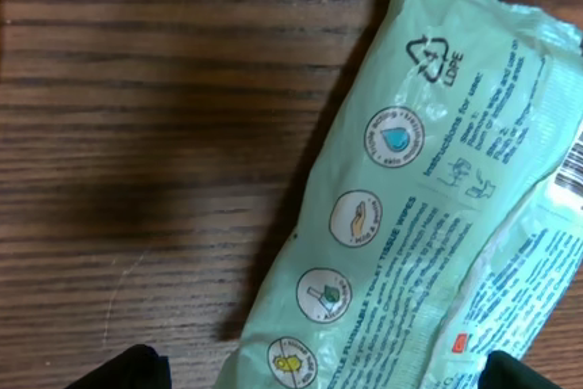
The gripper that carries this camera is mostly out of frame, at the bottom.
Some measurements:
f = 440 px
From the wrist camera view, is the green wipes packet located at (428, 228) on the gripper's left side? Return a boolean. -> False
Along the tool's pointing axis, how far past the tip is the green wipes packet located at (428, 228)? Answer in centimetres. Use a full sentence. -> The green wipes packet located at (428, 228) lies ahead of the gripper tips, along the gripper axis, by 1.7 cm.
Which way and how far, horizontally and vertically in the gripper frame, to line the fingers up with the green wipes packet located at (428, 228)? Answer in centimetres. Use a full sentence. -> In the gripper's frame, pointing the fingers straight at the green wipes packet located at (428, 228) calls for a shift of 2.5 cm to the right and 2.6 cm up.
